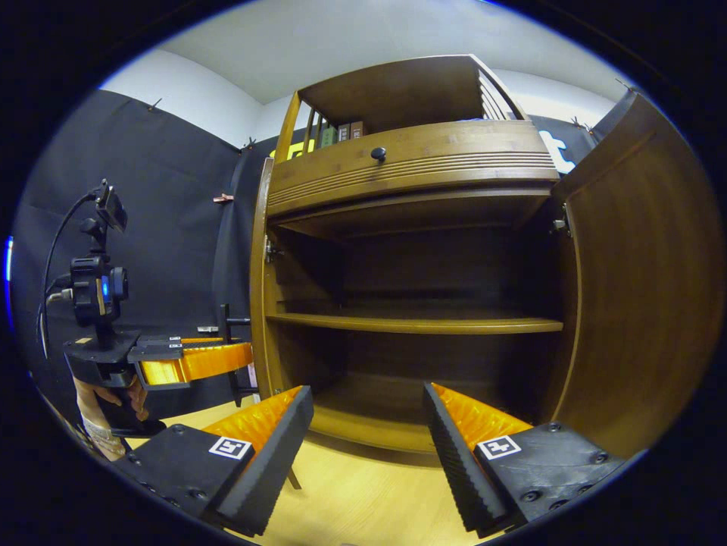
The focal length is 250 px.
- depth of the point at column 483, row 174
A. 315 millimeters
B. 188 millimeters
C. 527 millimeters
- A.
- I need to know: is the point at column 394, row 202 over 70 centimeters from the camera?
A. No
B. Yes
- A.
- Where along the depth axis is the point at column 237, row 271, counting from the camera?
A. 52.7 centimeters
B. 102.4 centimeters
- B.
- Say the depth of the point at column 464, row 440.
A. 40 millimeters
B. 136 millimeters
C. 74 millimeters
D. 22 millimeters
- C.
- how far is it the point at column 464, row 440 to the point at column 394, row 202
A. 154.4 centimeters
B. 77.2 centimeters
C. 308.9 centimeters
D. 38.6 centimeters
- D.
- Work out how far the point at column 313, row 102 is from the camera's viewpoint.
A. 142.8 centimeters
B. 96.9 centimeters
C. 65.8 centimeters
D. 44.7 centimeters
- C.
